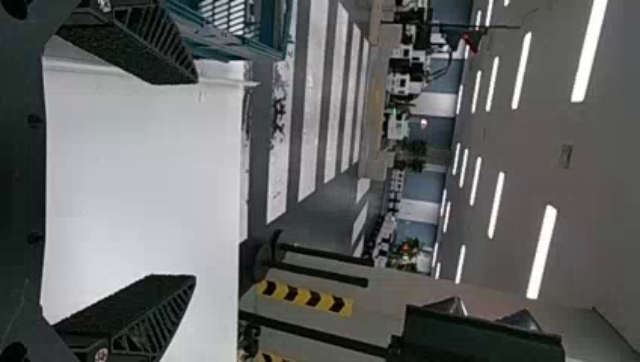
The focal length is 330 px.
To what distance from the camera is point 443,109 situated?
12.598 m

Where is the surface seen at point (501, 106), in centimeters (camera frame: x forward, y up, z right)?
(669.7, 151.1, 374.0)

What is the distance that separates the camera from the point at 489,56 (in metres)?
8.572

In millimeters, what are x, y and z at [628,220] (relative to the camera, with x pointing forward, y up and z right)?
(2442, -313, 2321)

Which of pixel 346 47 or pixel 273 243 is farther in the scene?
pixel 346 47

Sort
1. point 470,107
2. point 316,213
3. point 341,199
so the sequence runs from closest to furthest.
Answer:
point 316,213 → point 341,199 → point 470,107

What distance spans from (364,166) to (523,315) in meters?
5.232

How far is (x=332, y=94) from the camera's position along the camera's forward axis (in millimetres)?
4100

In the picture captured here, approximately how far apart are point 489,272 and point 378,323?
4.372 m

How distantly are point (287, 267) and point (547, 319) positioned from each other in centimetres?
204.7

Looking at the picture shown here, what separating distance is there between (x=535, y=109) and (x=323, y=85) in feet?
10.754

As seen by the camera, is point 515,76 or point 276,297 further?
point 515,76

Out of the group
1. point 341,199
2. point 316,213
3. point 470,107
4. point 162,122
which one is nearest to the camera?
point 162,122

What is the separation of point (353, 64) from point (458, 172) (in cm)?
771.0

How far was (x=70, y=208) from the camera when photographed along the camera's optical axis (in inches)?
14.64

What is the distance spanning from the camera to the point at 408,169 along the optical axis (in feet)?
43.609

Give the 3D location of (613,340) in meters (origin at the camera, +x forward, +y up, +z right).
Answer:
(2.291, -1.134, 2.065)

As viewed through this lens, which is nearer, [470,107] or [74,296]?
[74,296]

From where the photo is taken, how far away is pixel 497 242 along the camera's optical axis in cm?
569.2

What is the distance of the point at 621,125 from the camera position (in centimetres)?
268.3

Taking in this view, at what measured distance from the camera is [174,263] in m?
0.549

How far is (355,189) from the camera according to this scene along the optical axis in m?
6.730

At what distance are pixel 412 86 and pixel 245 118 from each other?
26.843 feet
